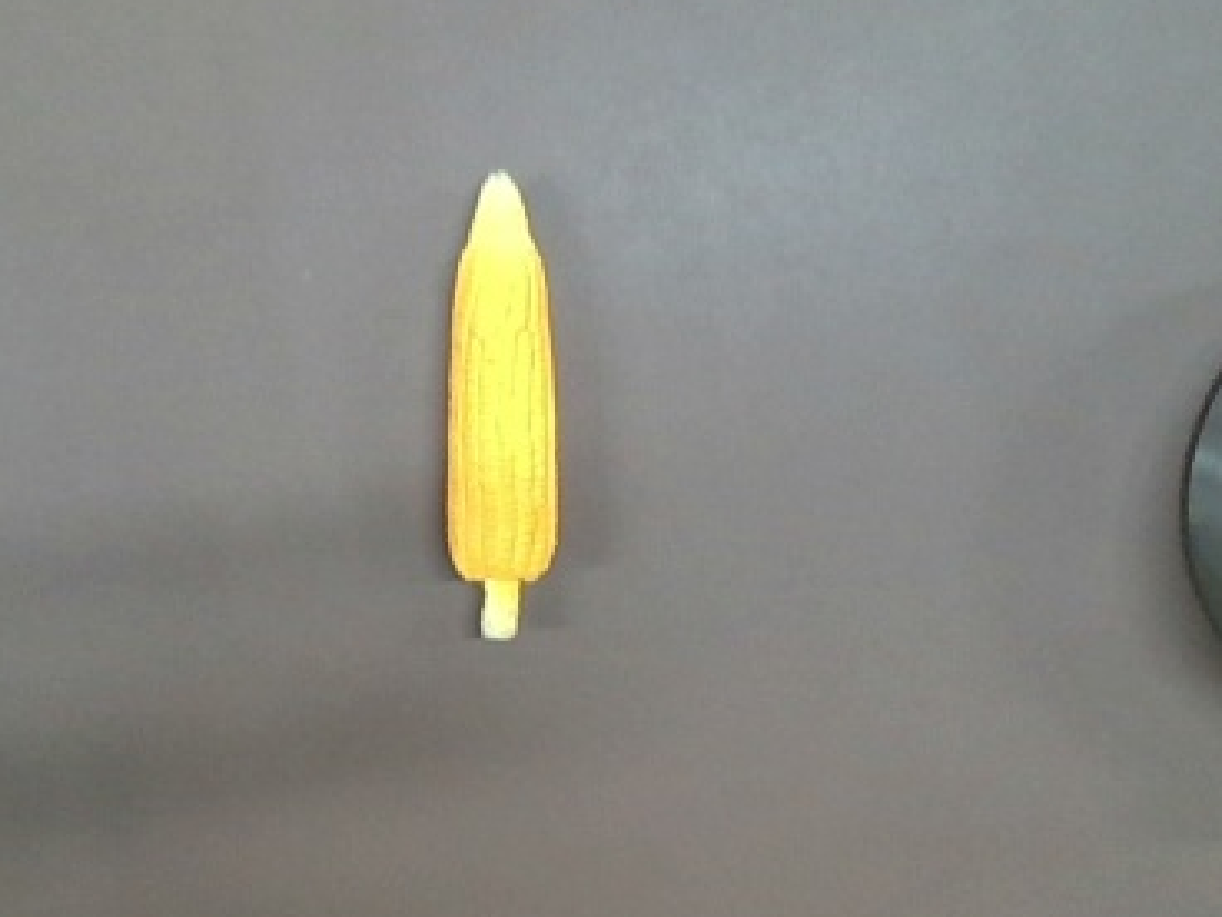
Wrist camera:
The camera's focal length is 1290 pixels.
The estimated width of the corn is five centimetres.
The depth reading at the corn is fifty-seven centimetres.
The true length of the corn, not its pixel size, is twenty-one centimetres.
